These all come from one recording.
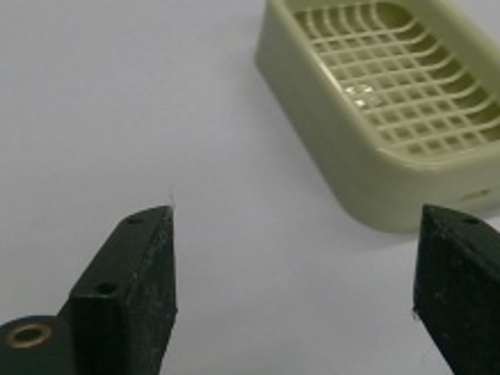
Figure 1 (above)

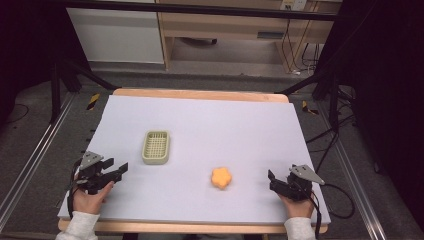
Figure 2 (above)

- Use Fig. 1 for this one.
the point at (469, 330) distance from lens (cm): 8.3
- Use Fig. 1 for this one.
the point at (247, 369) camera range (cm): 14.4
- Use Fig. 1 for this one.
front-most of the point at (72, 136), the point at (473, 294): point at (473, 294)
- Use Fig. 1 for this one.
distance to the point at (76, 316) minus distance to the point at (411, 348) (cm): -8.4
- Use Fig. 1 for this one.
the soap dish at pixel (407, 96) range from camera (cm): 20.8
